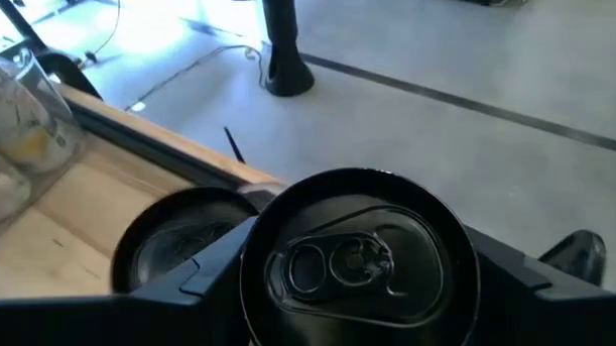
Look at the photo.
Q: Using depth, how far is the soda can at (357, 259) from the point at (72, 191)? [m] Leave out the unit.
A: 0.36
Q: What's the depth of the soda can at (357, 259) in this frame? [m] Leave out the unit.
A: 0.08
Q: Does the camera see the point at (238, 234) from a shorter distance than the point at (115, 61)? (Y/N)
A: Y
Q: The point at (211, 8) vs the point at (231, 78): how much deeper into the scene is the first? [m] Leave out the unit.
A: 0.51
